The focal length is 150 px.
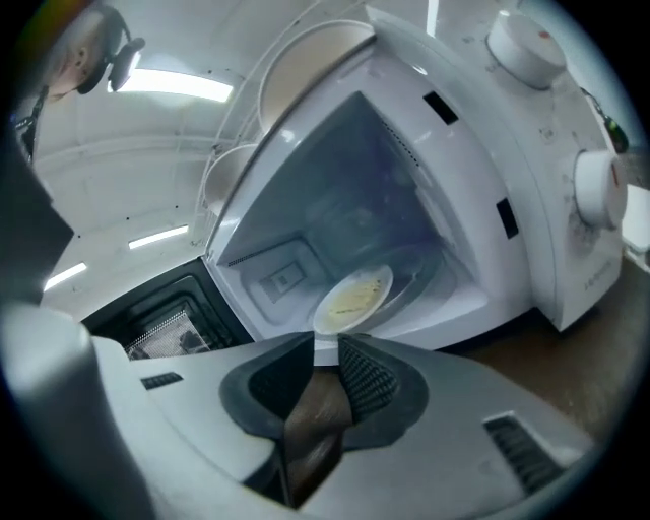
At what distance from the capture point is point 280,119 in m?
0.093

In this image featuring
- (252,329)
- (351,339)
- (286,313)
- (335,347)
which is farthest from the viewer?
(286,313)

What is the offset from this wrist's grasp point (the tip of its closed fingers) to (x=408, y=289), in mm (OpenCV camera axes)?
(102, -15, 55)

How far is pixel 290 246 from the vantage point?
0.377m

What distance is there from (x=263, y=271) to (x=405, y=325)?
0.868 ft

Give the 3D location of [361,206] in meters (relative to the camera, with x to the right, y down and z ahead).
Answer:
(0.081, -0.115, 0.338)

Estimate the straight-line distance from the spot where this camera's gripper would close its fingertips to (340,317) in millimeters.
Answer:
82

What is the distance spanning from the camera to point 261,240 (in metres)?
0.256

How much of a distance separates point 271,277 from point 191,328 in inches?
6.99

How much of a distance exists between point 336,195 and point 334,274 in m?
0.214

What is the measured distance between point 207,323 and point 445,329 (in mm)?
291

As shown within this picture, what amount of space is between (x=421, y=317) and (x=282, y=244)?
1.016 ft

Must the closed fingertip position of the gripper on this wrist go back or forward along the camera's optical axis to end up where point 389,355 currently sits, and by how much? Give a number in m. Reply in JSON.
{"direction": "back", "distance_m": 0.037}

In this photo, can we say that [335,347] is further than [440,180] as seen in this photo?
Yes

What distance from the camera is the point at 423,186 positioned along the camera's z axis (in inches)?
4.60

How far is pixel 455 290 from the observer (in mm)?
110

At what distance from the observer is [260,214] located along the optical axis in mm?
169

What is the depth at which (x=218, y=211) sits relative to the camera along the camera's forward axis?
161 mm

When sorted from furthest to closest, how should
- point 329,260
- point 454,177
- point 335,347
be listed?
point 329,260, point 335,347, point 454,177

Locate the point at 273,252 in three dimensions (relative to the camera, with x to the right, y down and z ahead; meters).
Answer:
(-0.113, -0.010, 0.325)

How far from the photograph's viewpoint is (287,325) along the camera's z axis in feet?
0.848

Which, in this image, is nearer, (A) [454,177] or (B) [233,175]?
(A) [454,177]

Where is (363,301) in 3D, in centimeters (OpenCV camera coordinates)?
(4.6, 5.4, 18.1)

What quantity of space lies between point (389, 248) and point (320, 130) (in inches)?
11.94

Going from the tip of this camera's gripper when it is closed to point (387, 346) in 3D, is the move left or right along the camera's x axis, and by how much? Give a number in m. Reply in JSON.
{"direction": "right", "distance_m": 0.044}

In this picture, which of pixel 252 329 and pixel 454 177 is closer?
pixel 454 177

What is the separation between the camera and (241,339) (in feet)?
0.669
